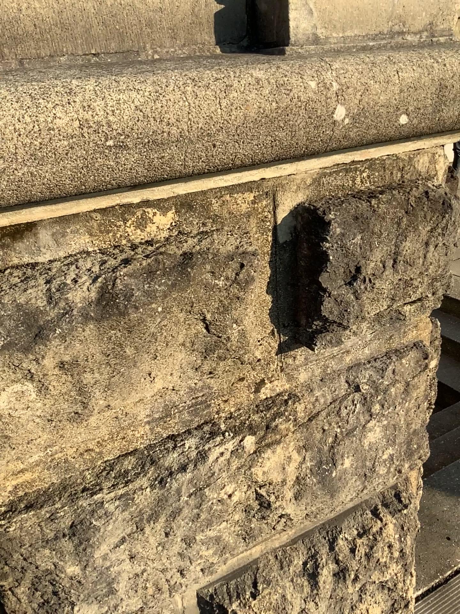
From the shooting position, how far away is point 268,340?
3.54ft

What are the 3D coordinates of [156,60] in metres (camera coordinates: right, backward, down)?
(-0.12, -0.83, -0.39)

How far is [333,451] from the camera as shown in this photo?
3.93 feet

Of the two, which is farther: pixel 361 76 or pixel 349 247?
pixel 349 247

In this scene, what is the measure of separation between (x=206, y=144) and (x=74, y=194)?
0.65ft

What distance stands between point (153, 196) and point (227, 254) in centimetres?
16

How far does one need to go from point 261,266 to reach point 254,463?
416mm

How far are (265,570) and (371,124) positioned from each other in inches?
41.9

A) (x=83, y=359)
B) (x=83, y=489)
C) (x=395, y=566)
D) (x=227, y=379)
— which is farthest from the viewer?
(x=395, y=566)

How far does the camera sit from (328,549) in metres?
1.36

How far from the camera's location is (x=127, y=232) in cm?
85

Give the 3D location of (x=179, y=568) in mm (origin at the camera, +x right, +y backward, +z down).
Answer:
(-103, -1067, 562)

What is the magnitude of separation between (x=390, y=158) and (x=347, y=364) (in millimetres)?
481

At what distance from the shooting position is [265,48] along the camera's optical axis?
96 centimetres

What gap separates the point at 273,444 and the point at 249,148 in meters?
0.63

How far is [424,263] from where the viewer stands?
1.10m

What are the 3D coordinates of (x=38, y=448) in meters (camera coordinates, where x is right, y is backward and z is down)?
(-0.31, -0.84, 0.24)

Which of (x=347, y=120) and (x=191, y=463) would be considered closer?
(x=347, y=120)

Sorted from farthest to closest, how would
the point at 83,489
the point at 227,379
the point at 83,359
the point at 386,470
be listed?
the point at 386,470 > the point at 227,379 > the point at 83,489 > the point at 83,359

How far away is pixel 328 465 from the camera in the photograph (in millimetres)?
1188

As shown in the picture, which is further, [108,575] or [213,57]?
[108,575]

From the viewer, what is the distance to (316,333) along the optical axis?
1065 mm

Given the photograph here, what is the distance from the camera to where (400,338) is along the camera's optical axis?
128 cm
